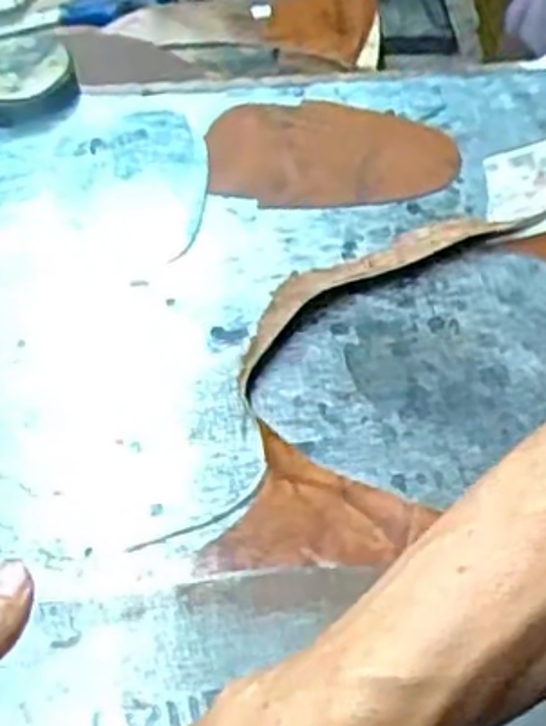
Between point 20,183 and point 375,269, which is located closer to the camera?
point 375,269

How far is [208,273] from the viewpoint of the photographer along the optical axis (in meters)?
0.59

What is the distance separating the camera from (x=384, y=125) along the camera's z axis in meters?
0.67

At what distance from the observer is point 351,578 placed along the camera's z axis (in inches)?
17.24

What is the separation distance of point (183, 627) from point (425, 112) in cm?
39.5

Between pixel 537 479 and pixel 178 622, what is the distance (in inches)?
7.83

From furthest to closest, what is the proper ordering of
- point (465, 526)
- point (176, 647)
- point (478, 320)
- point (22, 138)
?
point (22, 138) → point (478, 320) → point (176, 647) → point (465, 526)

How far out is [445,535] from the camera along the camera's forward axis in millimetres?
293

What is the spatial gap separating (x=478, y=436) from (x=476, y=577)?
0.22 m

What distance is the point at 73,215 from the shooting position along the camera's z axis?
0.64 metres

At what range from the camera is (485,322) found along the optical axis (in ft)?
1.79

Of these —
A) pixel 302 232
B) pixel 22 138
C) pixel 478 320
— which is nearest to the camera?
pixel 478 320

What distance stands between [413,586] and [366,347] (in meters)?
0.27

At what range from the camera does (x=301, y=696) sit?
279mm

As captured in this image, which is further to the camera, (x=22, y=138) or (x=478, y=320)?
(x=22, y=138)

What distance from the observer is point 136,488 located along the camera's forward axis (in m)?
0.48

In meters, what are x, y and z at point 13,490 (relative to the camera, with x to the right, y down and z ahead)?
(-0.127, 0.063, 0.488)

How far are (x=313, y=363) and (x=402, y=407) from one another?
0.05 meters

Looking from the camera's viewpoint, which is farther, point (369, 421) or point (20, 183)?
point (20, 183)

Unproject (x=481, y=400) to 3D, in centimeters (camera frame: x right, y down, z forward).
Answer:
(10.5, 1.9, 51.4)

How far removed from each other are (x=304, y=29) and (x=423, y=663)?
614 millimetres

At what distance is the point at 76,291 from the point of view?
23.29 inches

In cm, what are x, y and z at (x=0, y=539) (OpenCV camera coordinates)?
(-12.9, 8.3, 46.9)
